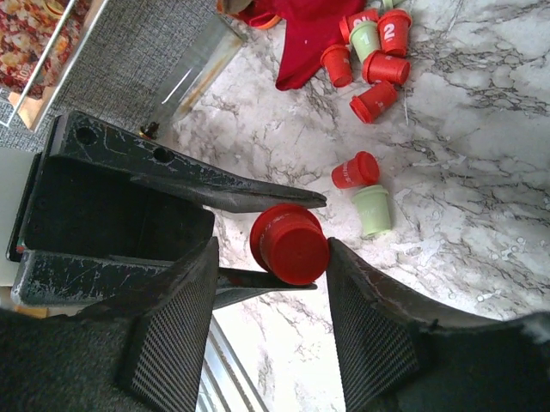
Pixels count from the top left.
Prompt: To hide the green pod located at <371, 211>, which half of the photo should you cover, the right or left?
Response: Right

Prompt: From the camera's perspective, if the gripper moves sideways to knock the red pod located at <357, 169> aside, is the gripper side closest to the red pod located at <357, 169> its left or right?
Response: Right

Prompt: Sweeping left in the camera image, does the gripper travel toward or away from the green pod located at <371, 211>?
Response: Away from

